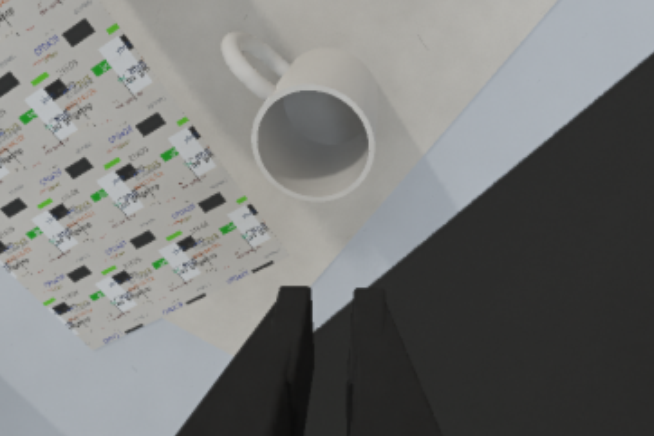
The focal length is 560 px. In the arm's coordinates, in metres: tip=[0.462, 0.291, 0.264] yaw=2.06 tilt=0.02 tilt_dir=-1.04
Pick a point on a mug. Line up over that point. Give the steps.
Mug: pixel (309, 123)
Where the gripper would land: (376, 38)
Error right in the picture ≈ -0.044 m
Error up in the picture ≈ -0.055 m
Picture right, in the arm's axes = (cos(yaw), sin(yaw)) = (cos(2.06), sin(2.06)) = (-0.470, 0.883)
Picture up, in the arm's axes = (-sin(yaw), cos(yaw)) = (-0.883, -0.470)
Move = error right · picture right + error up · picture up = -0.044 · (-0.470, 0.883) + (-0.055) · (-0.883, -0.470) = (0.069, -0.013) m
Target = tip + move = (0.462, 0.291) + (0.069, -0.013) = (0.531, 0.278) m
Distance to move = √(0.069² + (-0.013)²) = 0.070 m
Lined up already (within 0.02 m)? 0.070 ≥ 0.02, so no
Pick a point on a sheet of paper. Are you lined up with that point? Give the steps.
Sheet of paper: pixel (24, 109)
Where the gripper would land: (376, 38)
Error right in the picture ≈ -0.238 m
Error up in the picture ≈ -0.053 m
Picture right, in the arm's axes = (cos(yaw), sin(yaw)) = (cos(2.06), sin(2.06)) = (-0.470, 0.883)
Picture up, in the arm's axes = (-sin(yaw), cos(yaw)) = (-0.883, -0.470)
Move = error right · picture right + error up · picture up = -0.238 · (-0.470, 0.883) + (-0.053) · (-0.883, -0.470) = (0.159, -0.185) m
Target = tip + move = (0.462, 0.291) + (0.159, -0.185) = (0.621, 0.106) m
Distance to move = √(0.159² + (-0.185)²) = 0.244 m
Lined up (within 0.02 m)? 0.244 ≥ 0.02, so no
